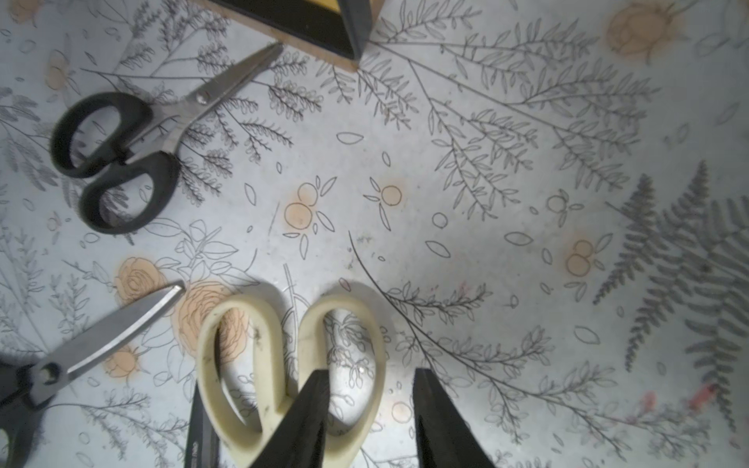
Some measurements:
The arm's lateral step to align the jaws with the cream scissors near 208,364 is 3.1in left.
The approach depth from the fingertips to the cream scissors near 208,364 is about 0.9in.
